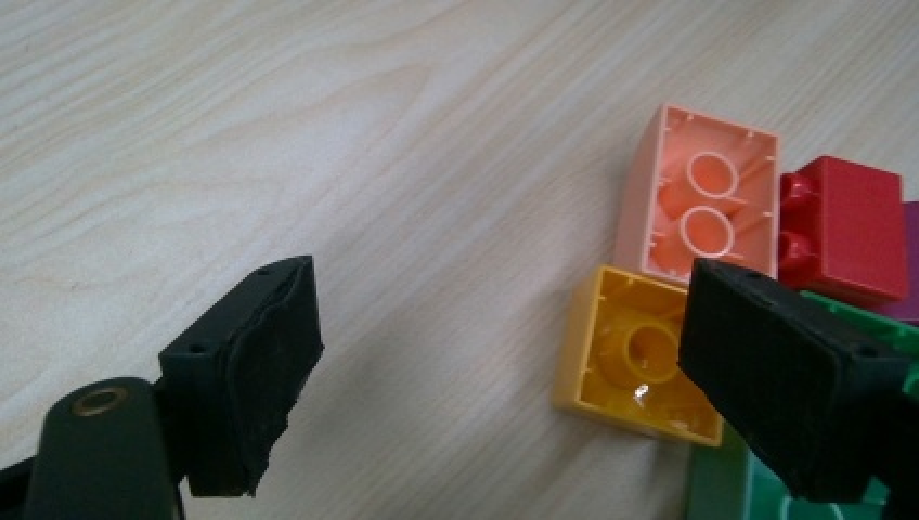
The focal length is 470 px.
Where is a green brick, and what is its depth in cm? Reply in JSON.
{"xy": [759, 488], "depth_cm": 9.9}
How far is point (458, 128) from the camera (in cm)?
14.1
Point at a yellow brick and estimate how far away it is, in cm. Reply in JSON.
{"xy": [623, 358], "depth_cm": 10.5}
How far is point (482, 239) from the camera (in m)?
0.131
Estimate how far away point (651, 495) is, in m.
0.114
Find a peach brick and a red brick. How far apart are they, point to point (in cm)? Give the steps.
Peach brick: pixel (703, 196), depth ≈ 11.5 cm
Red brick: pixel (850, 228), depth ≈ 10.5 cm
Gap in the image plane ≈ 3.0 cm
Depth gap = 11.5 - 10.5 = 1.0 cm
Total distance = √(gap in the image plane² + depth gap²) = √(3.0² + 1.0²) = 3.2 cm
